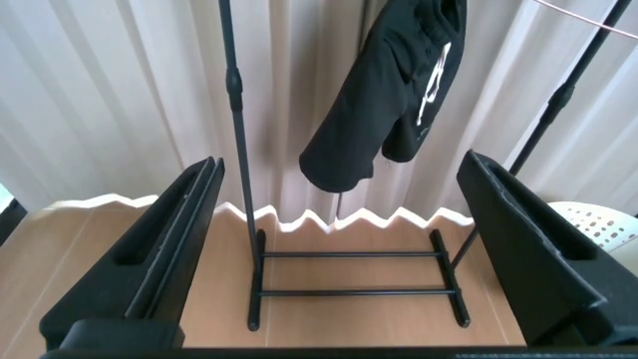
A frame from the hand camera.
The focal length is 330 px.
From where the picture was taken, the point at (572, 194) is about 1.412 metres away.
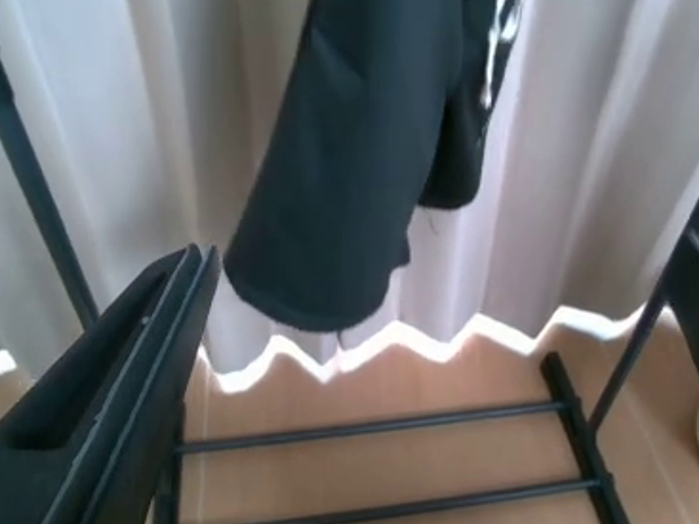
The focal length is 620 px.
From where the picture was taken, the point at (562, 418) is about 1.198 metres away.
